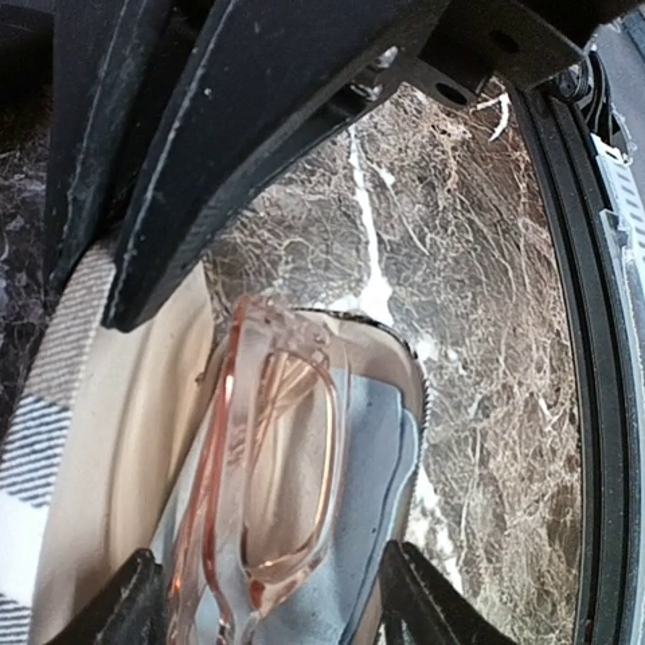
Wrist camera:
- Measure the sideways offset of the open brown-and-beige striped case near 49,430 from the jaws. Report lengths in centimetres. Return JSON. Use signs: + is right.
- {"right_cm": -3.5}
